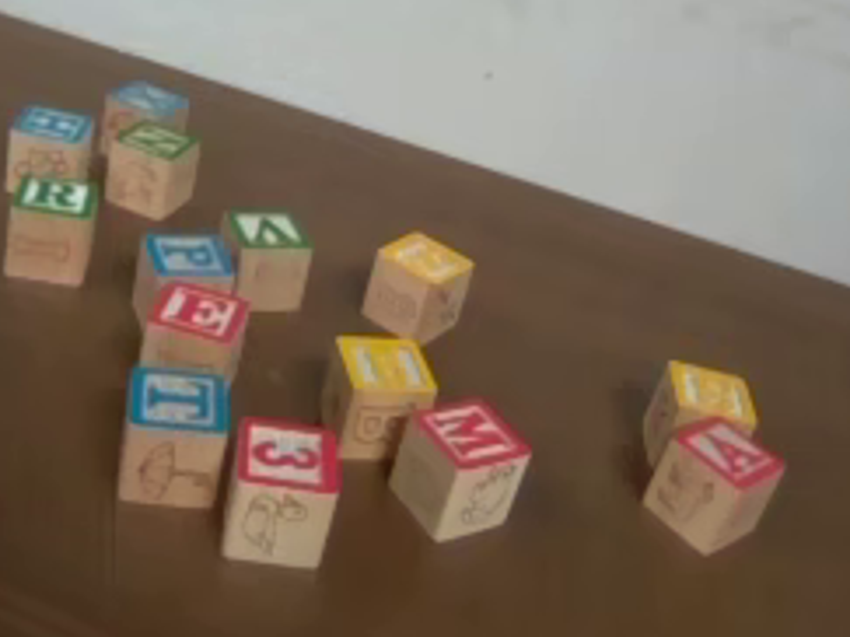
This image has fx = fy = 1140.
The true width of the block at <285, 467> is 3.0 cm.
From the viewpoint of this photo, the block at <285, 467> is 33.2 cm away.
